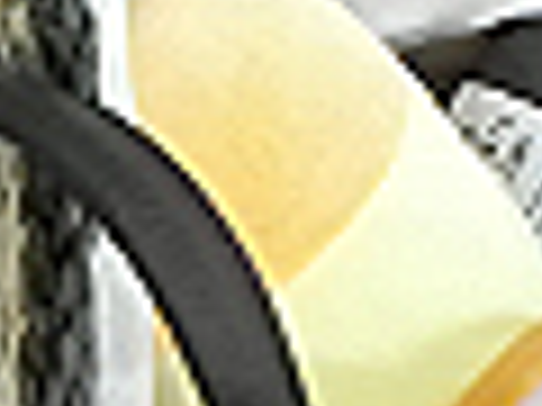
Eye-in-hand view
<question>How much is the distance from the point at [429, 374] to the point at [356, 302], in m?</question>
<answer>I get 0.025m.</answer>
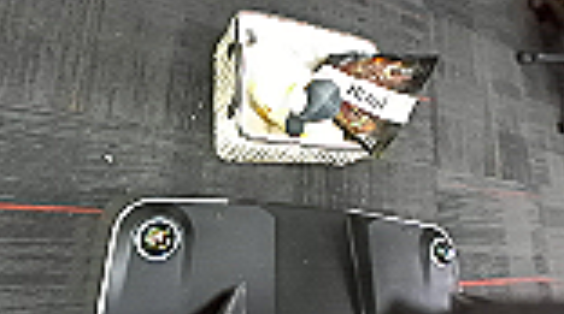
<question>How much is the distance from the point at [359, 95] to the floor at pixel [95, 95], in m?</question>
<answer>I get 0.582m.</answer>
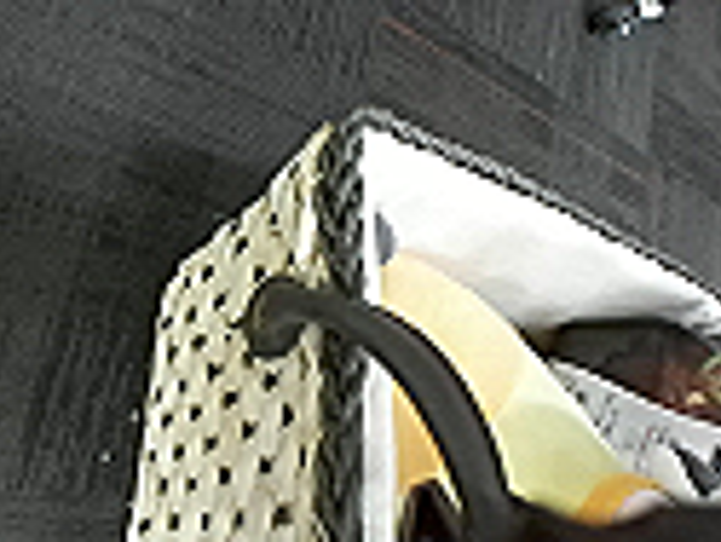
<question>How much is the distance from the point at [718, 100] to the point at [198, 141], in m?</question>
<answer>I get 1.272m.</answer>
